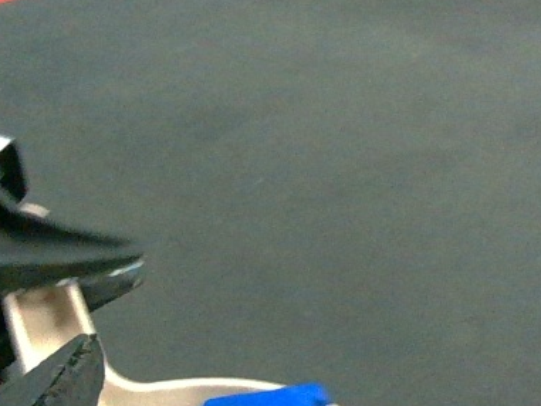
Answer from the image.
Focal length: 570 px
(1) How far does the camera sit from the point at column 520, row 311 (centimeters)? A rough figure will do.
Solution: 48
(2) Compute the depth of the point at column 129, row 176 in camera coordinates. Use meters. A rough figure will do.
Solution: 0.61
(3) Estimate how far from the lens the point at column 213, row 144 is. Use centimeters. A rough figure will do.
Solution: 67
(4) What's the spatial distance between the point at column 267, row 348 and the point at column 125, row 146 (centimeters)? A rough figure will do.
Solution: 33
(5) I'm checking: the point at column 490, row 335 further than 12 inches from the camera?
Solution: yes
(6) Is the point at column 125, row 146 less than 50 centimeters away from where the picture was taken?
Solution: no
